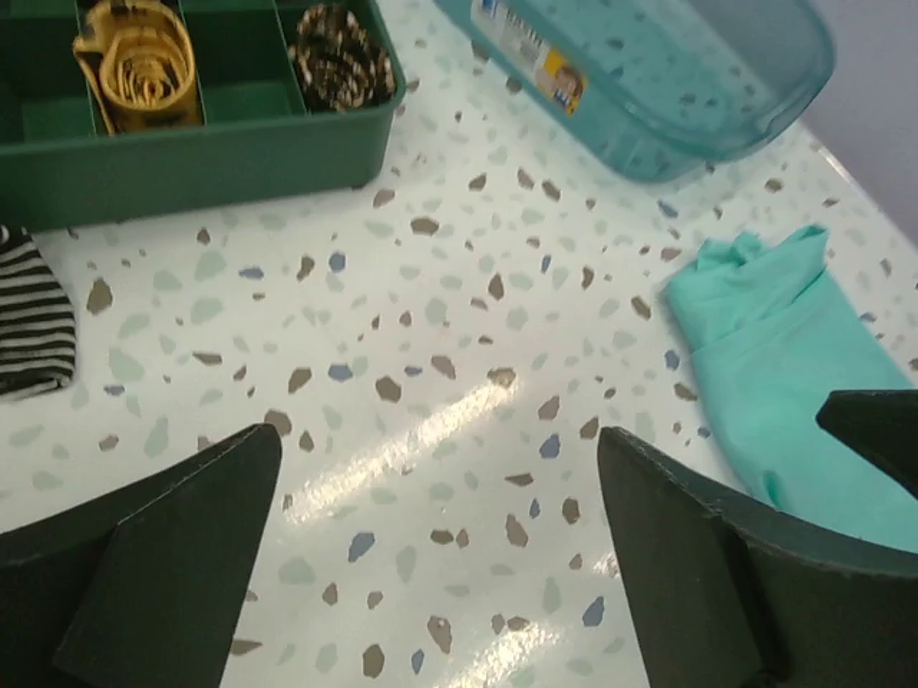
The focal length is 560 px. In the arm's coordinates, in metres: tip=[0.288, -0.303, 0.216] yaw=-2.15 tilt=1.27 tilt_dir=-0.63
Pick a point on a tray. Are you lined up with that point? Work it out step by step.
Tray: pixel (68, 175)
Spot straight below the gripper: (388, 529)
Error right in the picture ≈ -0.193 m
Error up in the picture ≈ 0.178 m
Picture right, in the arm's axes = (cos(yaw), sin(yaw)) = (cos(-2.15), sin(-2.15)) = (-0.547, -0.837)
Picture up, in the arm's axes = (-sin(yaw), cos(yaw)) = (0.837, -0.547)
Move = error right * picture right + error up * picture up = -0.193 * (-0.547, -0.837) + 0.178 * (0.837, -0.547) = (0.255, 0.064) m
Target = tip + move = (0.288, -0.303) + (0.255, 0.064) = (0.543, -0.239) m
Length of the move = sqrt(0.255^2 + 0.064^2) = 0.263 m
Lined up (within 0.02 m)? 0.263 >= 0.02, so no
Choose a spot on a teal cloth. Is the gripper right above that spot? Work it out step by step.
Teal cloth: pixel (776, 337)
Spot straight below the gripper: (388, 529)
Error right in the picture ≈ 0.272 m
Error up in the picture ≈ 0.135 m
Picture right, in the arm's axes = (cos(yaw), sin(yaw)) = (cos(-2.15), sin(-2.15)) = (-0.547, -0.837)
Picture up, in the arm's axes = (-sin(yaw), cos(yaw)) = (0.837, -0.547)
Move = error right * picture right + error up * picture up = 0.272 * (-0.547, -0.837) + 0.135 * (0.837, -0.547) = (-0.036, -0.302) m
Target = tip + move = (0.288, -0.303) + (-0.036, -0.302) = (0.252, -0.605) m
Length of the move = sqrt((-0.036)^2 + (-0.302)^2) = 0.304 m
Lined up (within 0.02 m)? 0.304 >= 0.02, so no
